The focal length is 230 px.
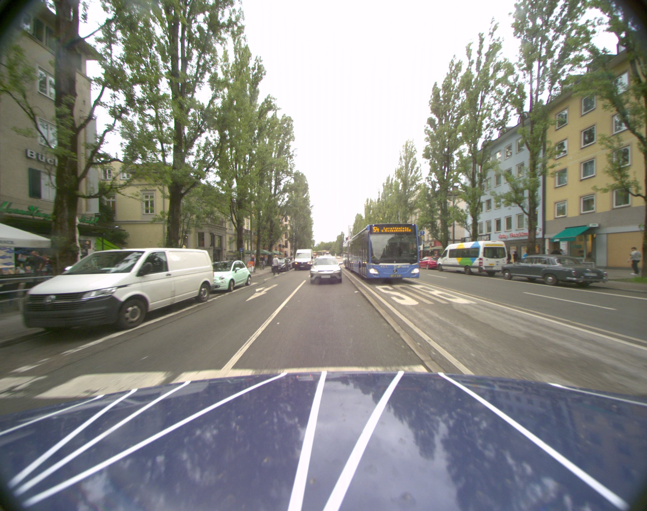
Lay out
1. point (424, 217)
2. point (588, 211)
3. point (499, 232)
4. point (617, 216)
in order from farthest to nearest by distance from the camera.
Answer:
point (424, 217) → point (499, 232) → point (588, 211) → point (617, 216)

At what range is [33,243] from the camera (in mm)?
8258

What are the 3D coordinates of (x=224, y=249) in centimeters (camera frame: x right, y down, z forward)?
(-1404, -116, 3190)

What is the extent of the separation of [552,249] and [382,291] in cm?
2418

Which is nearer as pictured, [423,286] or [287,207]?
[423,286]

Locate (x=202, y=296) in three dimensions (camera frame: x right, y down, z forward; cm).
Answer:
(-439, 137, 814)

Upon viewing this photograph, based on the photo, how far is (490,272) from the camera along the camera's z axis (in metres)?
15.9

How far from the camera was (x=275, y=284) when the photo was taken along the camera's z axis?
14.0 m

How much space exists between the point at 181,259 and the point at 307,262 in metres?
19.0

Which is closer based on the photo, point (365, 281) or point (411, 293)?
point (411, 293)

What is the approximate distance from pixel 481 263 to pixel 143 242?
3198cm

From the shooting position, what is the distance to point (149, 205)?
81.0 ft

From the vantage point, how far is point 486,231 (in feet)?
105

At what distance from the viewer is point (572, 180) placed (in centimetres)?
2055

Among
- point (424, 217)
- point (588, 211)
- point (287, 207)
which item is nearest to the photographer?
point (588, 211)

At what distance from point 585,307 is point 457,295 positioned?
347 centimetres

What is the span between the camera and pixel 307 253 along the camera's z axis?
27.6 meters

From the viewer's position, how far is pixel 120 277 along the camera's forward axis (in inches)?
206

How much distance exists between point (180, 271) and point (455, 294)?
963cm

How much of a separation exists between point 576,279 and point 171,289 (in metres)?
16.3

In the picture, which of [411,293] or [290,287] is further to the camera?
[290,287]

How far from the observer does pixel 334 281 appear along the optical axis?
14528 millimetres

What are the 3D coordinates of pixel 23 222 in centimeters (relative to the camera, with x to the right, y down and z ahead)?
(-1559, -182, 1174)
